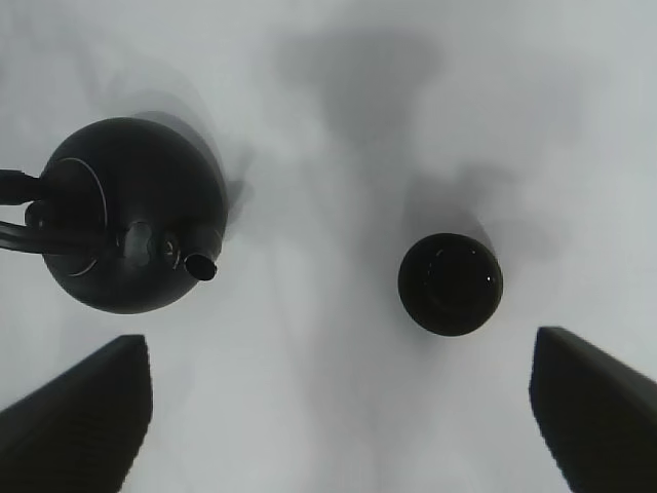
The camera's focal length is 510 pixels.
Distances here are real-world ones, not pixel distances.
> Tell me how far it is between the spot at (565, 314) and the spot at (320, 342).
14.9 cm.
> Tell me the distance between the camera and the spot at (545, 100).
27.1 cm.
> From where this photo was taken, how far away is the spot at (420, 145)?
30.5 cm.
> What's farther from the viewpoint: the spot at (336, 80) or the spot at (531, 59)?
The spot at (336, 80).
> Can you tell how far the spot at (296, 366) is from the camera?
34.8 cm.
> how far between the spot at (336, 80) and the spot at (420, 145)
7.3 cm.
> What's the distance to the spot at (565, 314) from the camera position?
26.8 cm.
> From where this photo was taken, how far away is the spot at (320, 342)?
33.8 cm.
